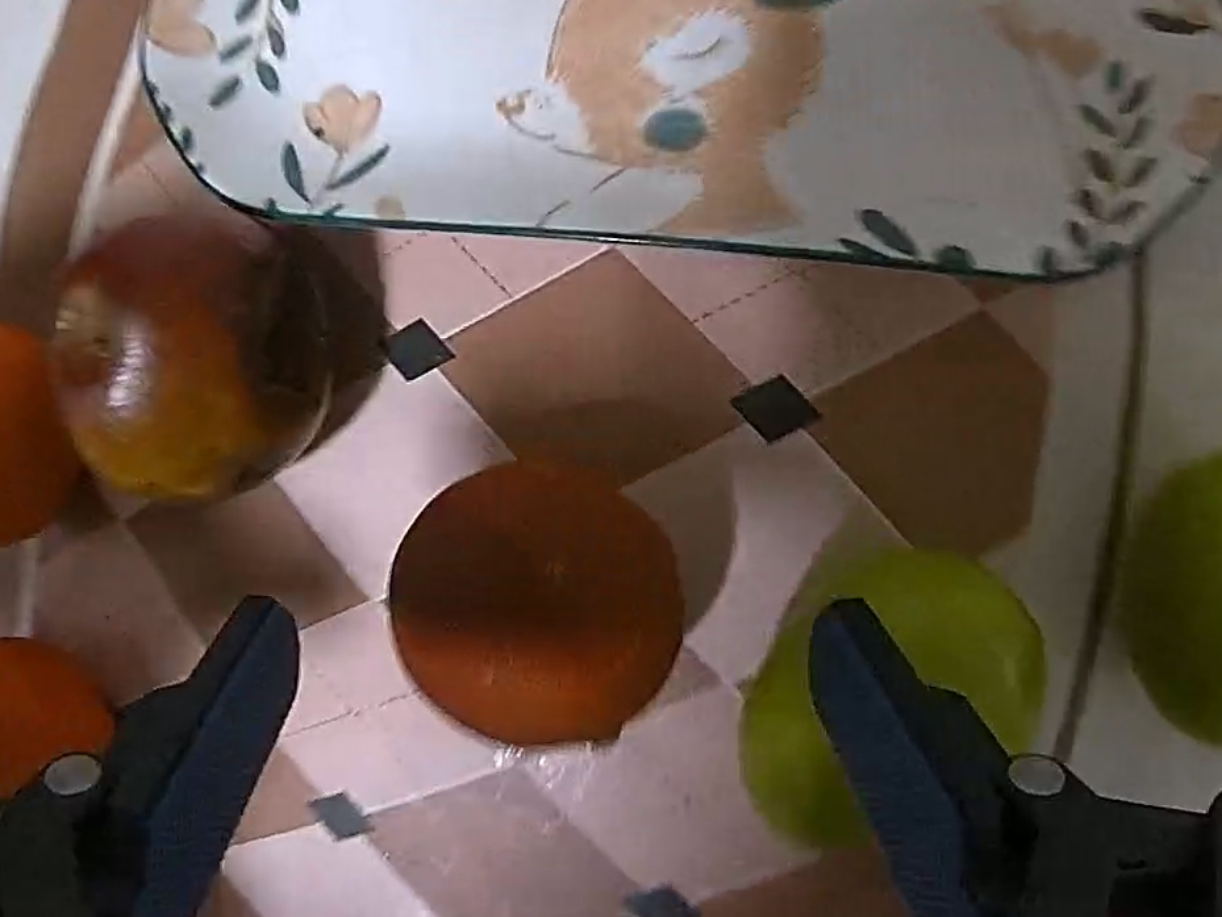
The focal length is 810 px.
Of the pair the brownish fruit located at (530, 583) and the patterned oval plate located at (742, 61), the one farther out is the patterned oval plate.
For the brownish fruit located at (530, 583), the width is 0.049 m.
